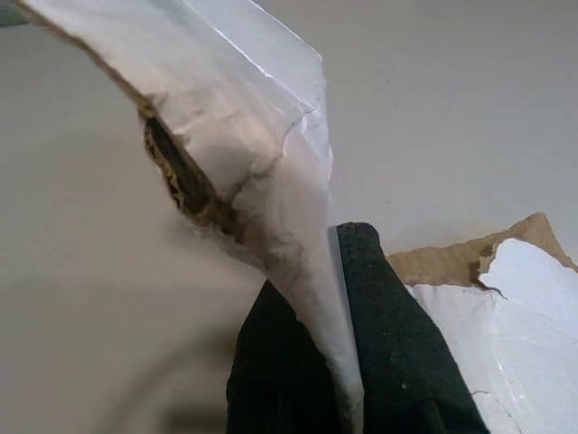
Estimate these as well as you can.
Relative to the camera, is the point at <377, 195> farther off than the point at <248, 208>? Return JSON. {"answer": true}
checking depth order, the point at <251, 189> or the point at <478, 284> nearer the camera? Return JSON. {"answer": "point at <251, 189>"}
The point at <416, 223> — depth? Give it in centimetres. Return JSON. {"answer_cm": 14}
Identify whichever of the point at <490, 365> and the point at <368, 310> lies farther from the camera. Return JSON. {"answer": "point at <490, 365>"}
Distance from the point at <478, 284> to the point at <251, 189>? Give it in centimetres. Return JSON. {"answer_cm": 9}
